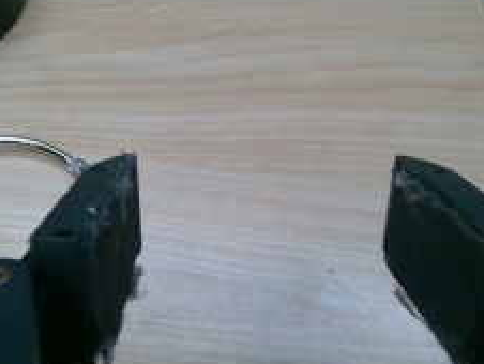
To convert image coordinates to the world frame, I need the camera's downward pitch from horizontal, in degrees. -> 51
